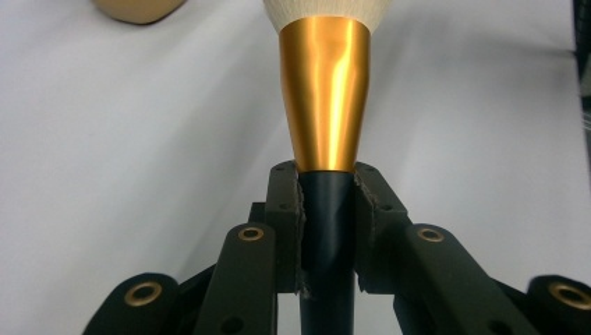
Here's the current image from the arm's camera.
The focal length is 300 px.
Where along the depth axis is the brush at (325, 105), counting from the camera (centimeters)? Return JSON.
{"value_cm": 8.0}
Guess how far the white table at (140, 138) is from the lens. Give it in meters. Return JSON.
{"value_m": 0.183}
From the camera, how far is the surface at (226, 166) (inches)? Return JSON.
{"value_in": 7.0}
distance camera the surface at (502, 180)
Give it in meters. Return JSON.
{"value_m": 0.195}
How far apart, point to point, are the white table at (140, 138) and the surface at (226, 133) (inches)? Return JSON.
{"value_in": 2.0}
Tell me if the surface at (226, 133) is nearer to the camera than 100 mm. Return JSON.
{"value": false}
